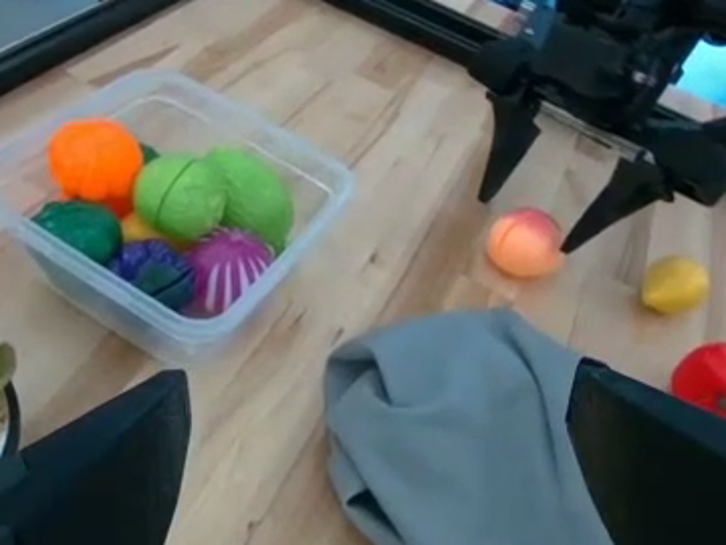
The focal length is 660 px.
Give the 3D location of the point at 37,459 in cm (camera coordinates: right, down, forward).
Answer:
(-3.6, 2.1, 7.0)

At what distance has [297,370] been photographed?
0.383 m

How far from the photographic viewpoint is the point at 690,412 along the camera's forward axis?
0.087m

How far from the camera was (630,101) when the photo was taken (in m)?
0.431

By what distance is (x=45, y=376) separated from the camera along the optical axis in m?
0.333

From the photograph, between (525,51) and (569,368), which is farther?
(525,51)

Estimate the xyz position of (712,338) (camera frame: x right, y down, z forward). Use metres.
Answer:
(0.263, 0.050, 0.511)

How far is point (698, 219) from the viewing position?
621 mm

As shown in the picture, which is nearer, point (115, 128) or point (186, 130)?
point (115, 128)

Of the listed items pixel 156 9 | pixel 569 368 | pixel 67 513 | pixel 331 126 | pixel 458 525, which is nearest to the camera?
pixel 67 513

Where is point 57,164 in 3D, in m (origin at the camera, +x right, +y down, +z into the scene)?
(-0.172, -0.061, 0.355)

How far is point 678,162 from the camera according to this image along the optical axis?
1.349 feet

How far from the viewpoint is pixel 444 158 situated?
0.574m

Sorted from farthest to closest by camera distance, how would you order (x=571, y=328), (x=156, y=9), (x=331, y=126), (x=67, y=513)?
(x=156, y=9) → (x=331, y=126) → (x=571, y=328) → (x=67, y=513)

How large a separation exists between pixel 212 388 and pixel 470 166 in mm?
320

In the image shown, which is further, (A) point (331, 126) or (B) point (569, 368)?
(A) point (331, 126)

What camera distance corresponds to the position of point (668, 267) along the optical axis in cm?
49.7

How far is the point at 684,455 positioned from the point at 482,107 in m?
0.601

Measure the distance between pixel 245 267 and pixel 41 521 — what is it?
313mm

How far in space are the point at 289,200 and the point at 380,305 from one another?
0.091 m

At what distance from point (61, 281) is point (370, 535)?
21.8 cm

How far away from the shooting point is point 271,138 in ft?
1.369

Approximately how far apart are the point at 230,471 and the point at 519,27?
650mm
